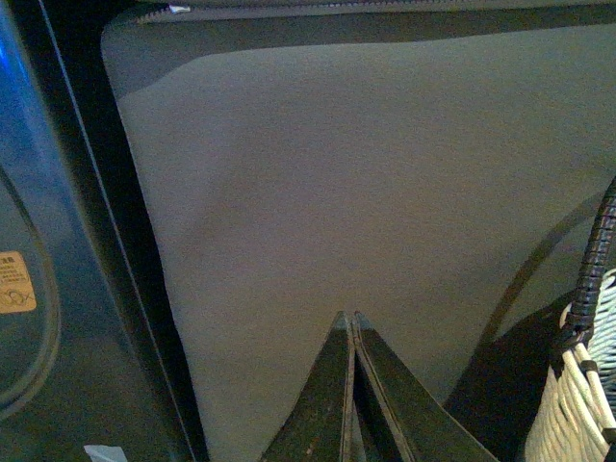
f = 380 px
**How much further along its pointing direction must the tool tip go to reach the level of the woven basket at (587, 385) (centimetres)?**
about 4.5 cm

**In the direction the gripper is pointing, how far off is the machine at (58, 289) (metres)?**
about 0.161 m

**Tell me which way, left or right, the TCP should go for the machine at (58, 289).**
left

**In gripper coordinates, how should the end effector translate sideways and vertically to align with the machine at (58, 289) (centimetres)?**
20.5 cm to the left and 11.7 cm down

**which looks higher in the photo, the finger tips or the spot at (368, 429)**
the finger tips

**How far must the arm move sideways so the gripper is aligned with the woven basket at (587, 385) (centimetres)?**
12.4 cm to the right

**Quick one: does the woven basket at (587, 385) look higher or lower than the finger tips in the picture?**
lower

